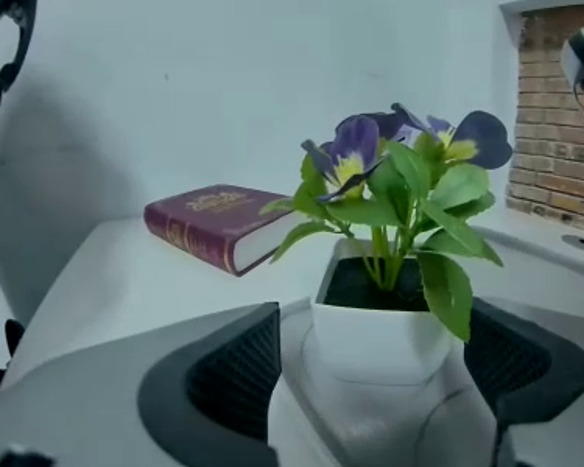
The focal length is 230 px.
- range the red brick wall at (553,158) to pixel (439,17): 0.623 meters
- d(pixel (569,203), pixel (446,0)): 0.828 meters
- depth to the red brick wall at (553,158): 0.421 meters
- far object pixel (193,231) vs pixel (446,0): pixel (446,0)
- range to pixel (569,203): 0.408 meters
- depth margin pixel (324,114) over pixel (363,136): 0.410 meters
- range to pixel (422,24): 0.443 meters
